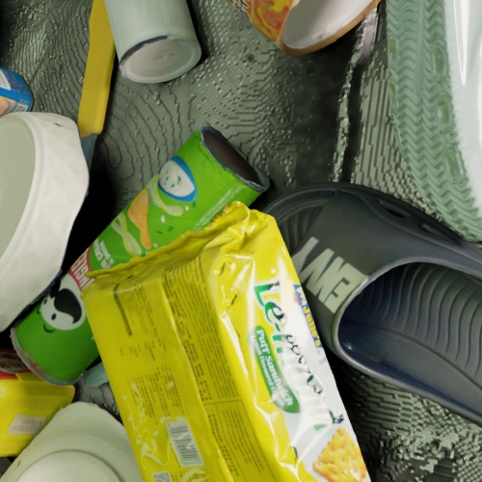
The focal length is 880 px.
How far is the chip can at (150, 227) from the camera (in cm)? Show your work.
Edges: (239, 151), (26, 366)
Real span across the view ≈ 23.8 cm
Span in pixels = √((239 − 26)² + (366 − 151)²) = 303 px
Distance from the camera = focal length × real span / span in pixels = 880 × 23.8 / 303 = 69.1 cm
